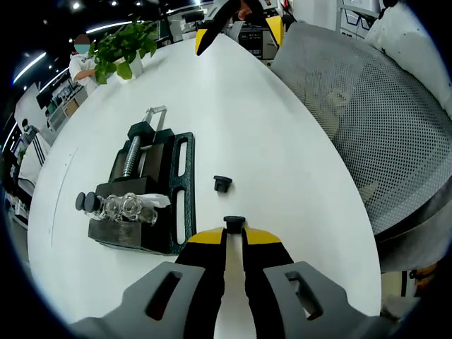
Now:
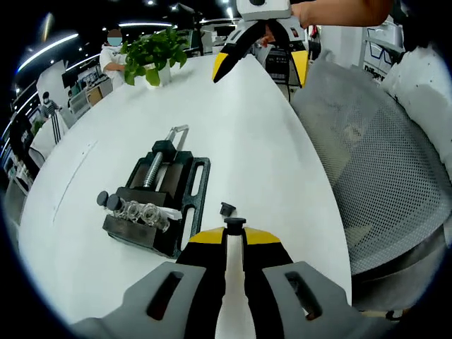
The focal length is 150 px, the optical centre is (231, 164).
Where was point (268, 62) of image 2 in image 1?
[240, 39]
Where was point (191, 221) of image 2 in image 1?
[182, 205]
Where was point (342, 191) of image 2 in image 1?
[343, 147]
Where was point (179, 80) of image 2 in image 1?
[151, 69]
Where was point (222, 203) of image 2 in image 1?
[215, 177]
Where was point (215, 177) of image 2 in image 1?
[202, 151]
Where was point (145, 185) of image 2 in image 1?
[125, 175]
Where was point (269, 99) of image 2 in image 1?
[248, 68]
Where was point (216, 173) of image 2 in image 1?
[203, 147]
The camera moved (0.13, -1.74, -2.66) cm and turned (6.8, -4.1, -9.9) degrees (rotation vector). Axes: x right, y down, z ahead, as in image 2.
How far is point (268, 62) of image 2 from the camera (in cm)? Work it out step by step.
Same point in image 1: (240, 39)
Lens distortion: too large to triangulate
Depth by eye ≈ 219.7 cm
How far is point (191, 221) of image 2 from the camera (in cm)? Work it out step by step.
Same point in image 1: (182, 205)
Lens distortion: small
With the camera's turn undone = (182, 205) rotated by (-6.8, 4.1, 9.9) degrees = (184, 215)
Shift in x = 184 − 191 = -7 px, too small to triangulate
Depth by eye ≈ 16.8 cm
